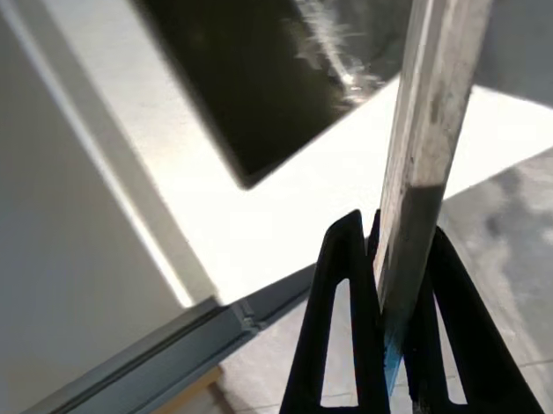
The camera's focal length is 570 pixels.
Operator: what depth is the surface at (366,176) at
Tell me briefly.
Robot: 18.2 in or so.
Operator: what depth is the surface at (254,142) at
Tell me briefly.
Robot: 27.4 in or so.
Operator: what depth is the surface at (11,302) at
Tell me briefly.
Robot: 26.1 in or so.
